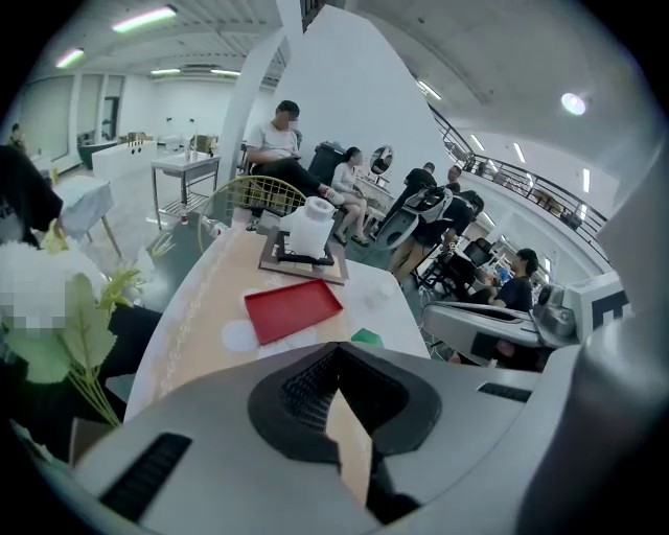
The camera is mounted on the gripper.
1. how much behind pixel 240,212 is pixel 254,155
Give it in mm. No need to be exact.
570
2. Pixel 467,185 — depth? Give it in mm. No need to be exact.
3621
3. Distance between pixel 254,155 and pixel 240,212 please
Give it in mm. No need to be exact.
1022
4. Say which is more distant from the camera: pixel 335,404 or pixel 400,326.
pixel 400,326
